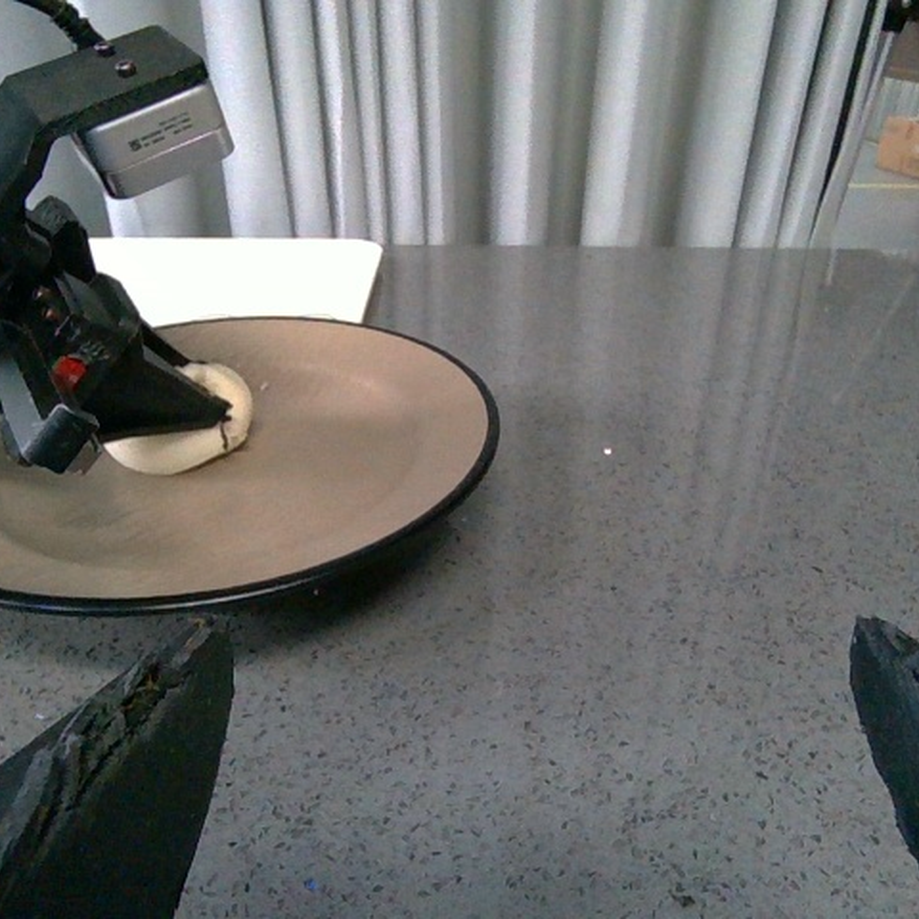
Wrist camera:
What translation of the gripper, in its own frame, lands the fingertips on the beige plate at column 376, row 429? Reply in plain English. The TCP reaches the beige plate at column 376, row 429 after a tool-frame translation of 0.047 metres to the left, 0.082 metres down and 0.220 metres forward.
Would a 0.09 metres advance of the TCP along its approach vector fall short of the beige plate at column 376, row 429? yes
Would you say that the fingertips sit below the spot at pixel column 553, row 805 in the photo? No.
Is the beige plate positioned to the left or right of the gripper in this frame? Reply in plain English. To grasp the beige plate, the jaws have to slide left.
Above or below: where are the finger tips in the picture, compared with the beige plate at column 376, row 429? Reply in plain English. The finger tips appear below the beige plate at column 376, row 429 in the picture.
